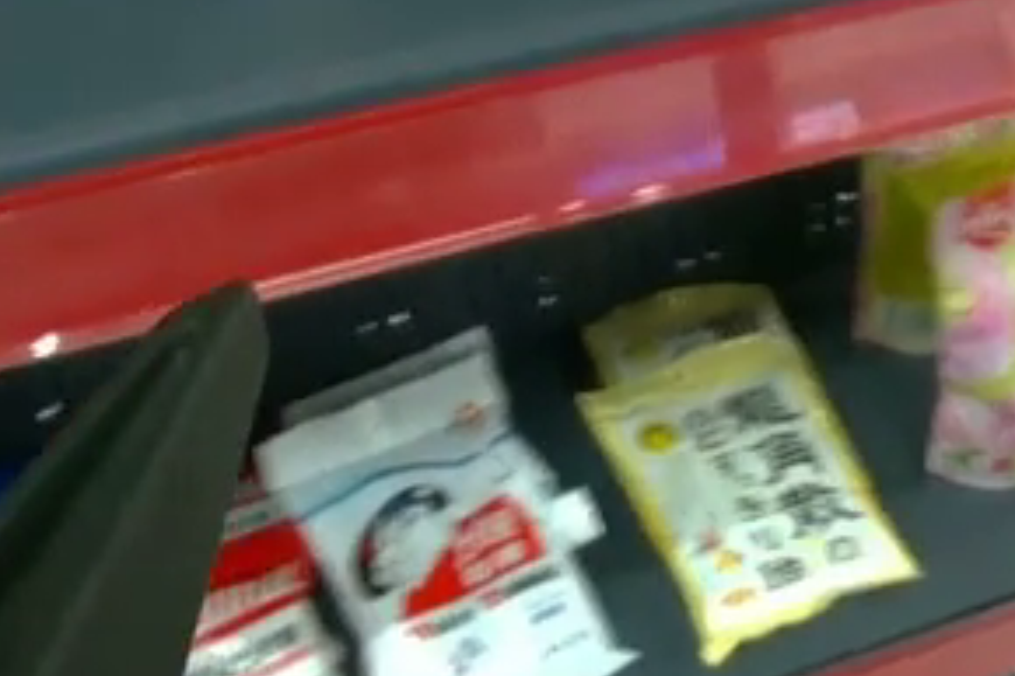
If this photo were printed and then turned round through a half circle, which side would the cream bag at [733, 485] be on, right or left?
left

To push the cream bag at [733, 485] off the nearer of the photo's left and right edges, which side of it do I poke, left or right?
left

